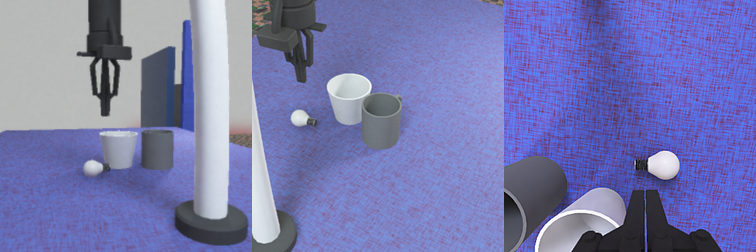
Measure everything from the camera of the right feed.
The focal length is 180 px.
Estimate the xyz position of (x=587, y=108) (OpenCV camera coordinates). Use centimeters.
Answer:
(-5.3, -2.2, 23.5)

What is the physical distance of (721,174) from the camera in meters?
0.227

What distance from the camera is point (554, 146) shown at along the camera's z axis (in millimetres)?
242

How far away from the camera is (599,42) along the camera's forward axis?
8.94 inches

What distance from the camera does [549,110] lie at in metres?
0.239

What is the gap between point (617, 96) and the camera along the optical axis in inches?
9.07

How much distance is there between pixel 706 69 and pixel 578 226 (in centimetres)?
26.1

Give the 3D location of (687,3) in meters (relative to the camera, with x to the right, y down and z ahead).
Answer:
(0.070, -0.147, 0.215)

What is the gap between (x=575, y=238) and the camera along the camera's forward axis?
0.716 feet

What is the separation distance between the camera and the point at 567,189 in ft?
0.805

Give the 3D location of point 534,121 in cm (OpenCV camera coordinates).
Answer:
(-12.4, -0.6, 24.2)

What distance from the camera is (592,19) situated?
0.740ft

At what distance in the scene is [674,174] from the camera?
20.1cm
